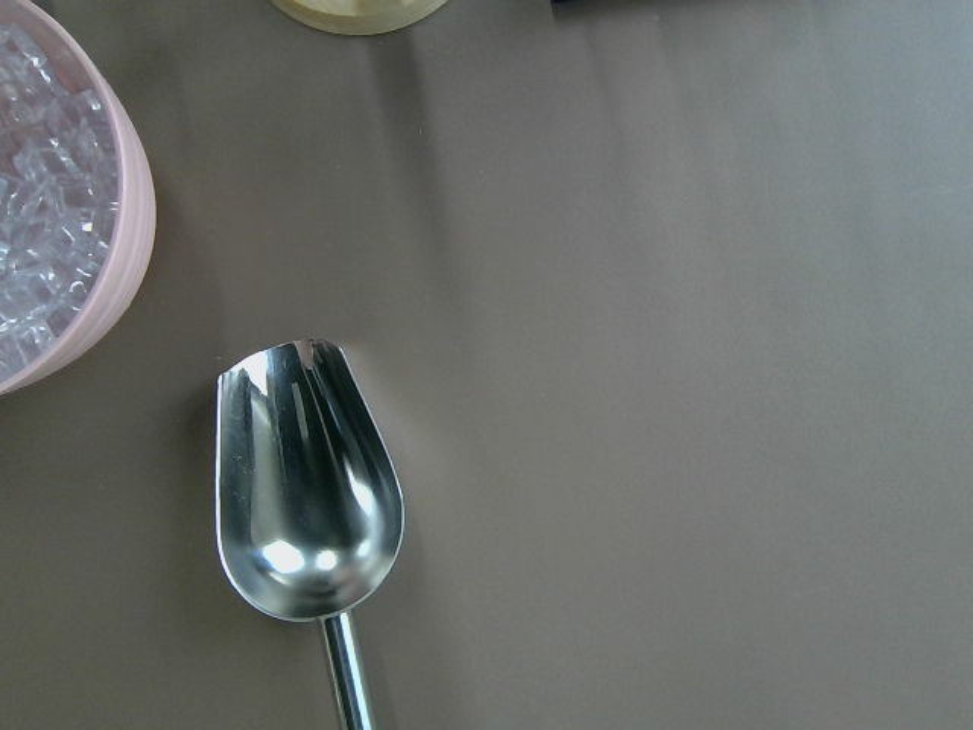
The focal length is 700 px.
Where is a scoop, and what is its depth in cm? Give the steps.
Pixel: (309, 487)
Endpoints: (216, 535), (402, 535)
Size in pixels = 402 - 216 = 186 px
Real size ≈ 9.6 cm
Depth = focal length × real size / size in pixels = 700 × 9.6 / 186 = 36.1 cm
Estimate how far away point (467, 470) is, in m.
0.398
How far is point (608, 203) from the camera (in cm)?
40.1
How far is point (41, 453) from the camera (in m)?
0.402
